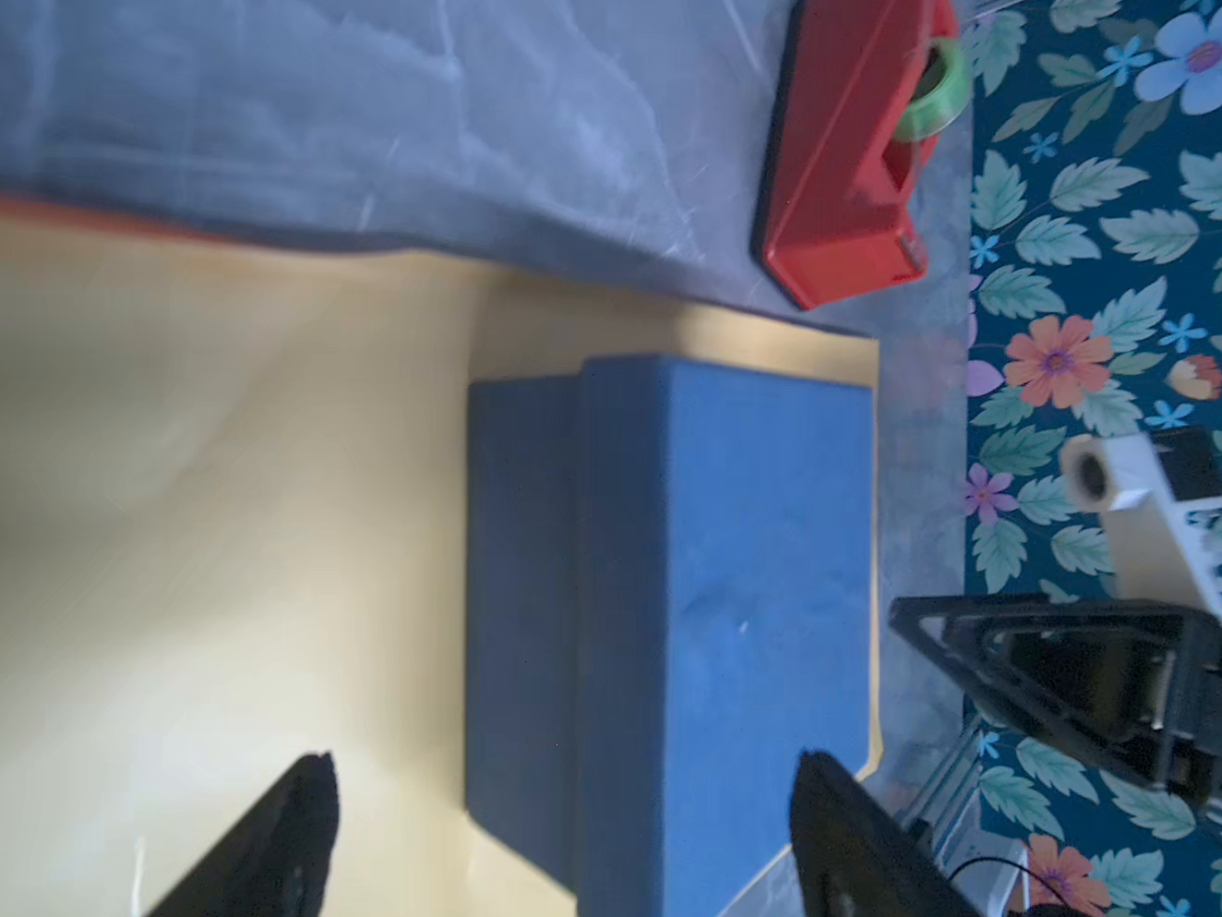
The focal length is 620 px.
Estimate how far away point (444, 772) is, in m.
0.18
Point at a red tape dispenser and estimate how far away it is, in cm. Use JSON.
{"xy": [880, 66], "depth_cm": 29.3}
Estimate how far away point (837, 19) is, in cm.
31.4
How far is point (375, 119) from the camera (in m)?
0.16
